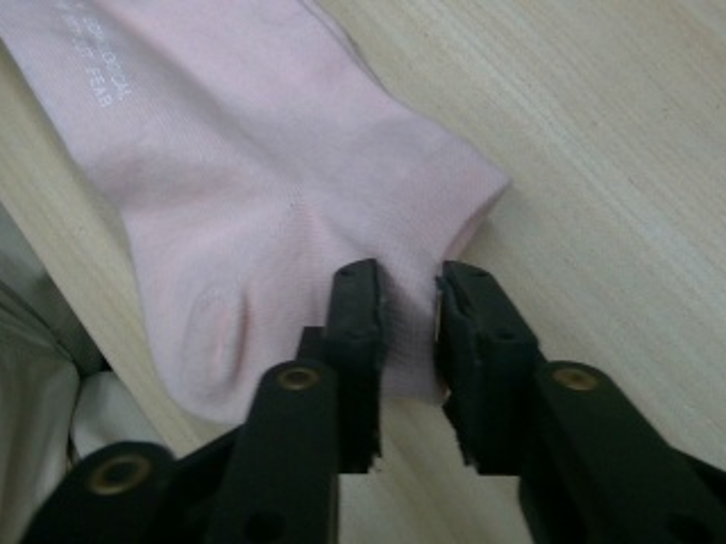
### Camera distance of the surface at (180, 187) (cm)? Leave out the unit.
9.6

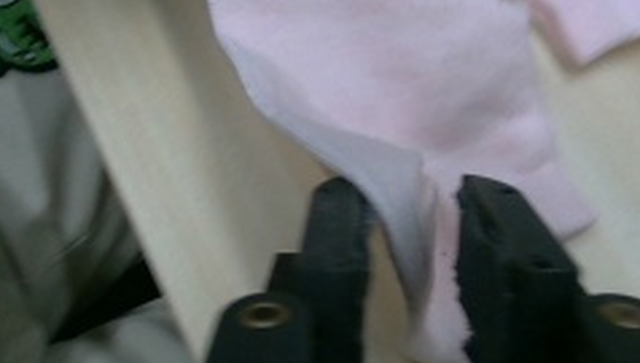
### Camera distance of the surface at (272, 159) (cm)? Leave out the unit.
16.3

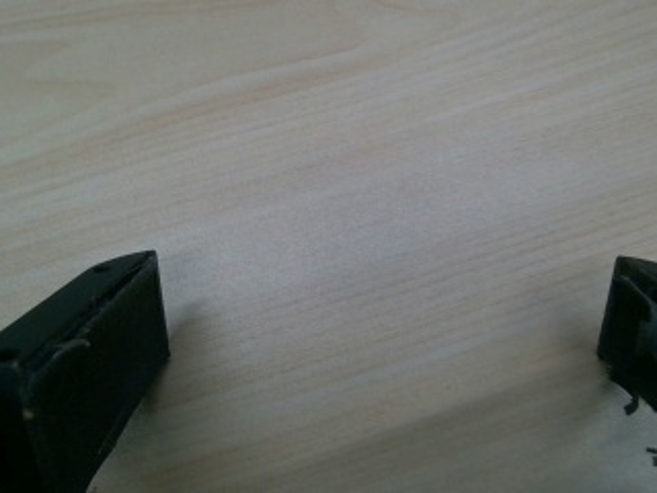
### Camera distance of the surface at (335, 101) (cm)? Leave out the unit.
12.6

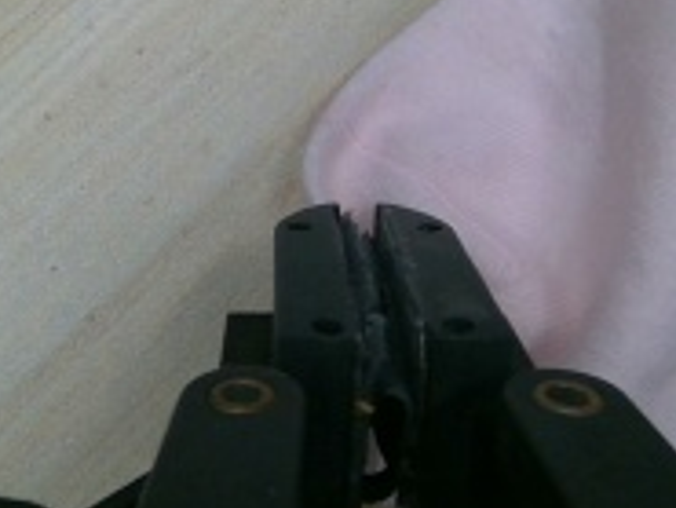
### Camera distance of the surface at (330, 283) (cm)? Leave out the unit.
8.3

